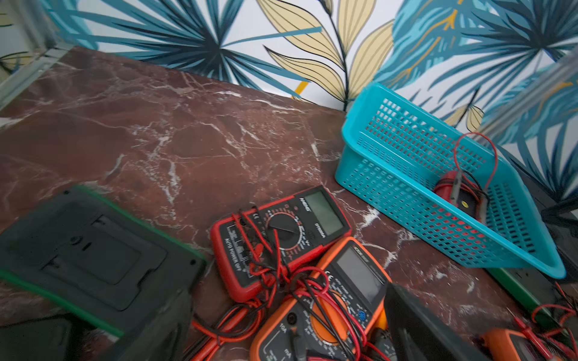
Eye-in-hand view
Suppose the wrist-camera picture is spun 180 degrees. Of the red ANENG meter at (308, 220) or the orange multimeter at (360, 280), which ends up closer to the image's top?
the orange multimeter
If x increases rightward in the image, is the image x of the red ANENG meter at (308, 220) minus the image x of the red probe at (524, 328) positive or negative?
negative
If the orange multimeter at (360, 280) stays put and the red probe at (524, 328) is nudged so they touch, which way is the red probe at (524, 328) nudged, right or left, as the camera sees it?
left
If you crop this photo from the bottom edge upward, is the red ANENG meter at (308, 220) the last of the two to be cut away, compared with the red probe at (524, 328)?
yes
